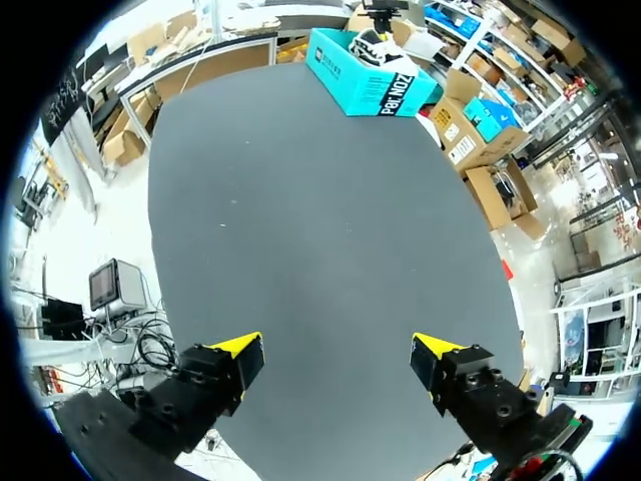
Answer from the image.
the point at (349, 145) distance from viewpoint ... 39.3 centimetres
dist the point at (177, 185) to the shoebox at (374, 76) ... 44.4 centimetres
the point at (244, 117) depth ... 36.7 centimetres
true distance the point at (272, 133) to the point at (221, 199) ... 17.7 centimetres
